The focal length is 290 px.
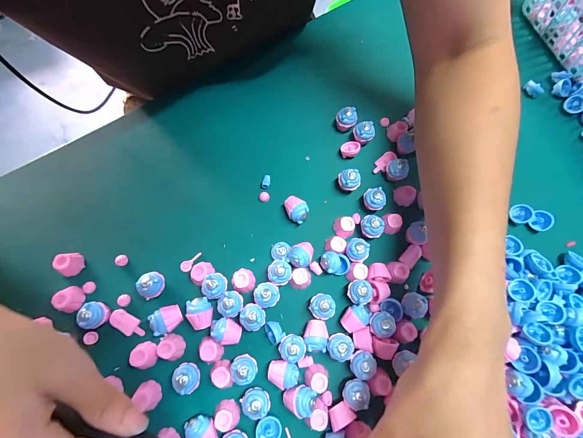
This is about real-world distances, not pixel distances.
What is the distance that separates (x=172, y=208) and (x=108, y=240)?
0.207 ft

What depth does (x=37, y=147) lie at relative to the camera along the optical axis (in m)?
1.106

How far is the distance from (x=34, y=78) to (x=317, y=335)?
147.4cm

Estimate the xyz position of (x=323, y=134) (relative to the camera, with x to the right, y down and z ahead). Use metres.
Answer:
(0.033, -0.089, 0.304)

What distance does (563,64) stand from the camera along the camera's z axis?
1.088 ft

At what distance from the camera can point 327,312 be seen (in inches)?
9.16

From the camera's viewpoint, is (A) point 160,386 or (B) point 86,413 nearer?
(B) point 86,413

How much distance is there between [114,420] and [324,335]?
14.7cm

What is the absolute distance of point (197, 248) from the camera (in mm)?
262

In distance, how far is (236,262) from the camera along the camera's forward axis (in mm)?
260

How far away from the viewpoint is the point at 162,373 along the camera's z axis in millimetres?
233

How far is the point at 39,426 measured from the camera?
13.9 centimetres

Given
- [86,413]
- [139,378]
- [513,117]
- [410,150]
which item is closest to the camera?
[86,413]

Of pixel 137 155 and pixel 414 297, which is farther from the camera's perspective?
pixel 137 155

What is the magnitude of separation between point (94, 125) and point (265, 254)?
48.11 inches

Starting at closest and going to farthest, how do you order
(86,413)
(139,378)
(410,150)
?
(86,413)
(139,378)
(410,150)

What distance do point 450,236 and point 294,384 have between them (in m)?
0.156

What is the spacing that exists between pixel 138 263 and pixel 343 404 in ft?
0.681

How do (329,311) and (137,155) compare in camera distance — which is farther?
(137,155)

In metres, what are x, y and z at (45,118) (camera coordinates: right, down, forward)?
(-0.953, -0.387, 1.112)

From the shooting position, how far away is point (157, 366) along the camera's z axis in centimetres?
23.4

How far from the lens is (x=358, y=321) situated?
0.234m

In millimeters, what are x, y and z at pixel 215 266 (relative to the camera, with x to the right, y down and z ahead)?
(-68, 42, 258)
